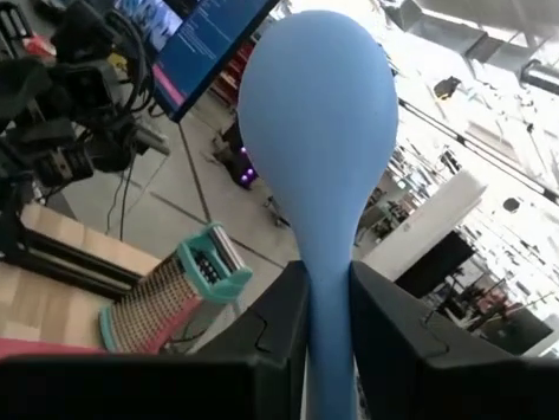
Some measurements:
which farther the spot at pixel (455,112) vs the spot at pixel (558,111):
the spot at pixel (455,112)
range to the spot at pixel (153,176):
12 feet
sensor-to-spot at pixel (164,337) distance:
2 feet
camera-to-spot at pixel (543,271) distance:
15 feet
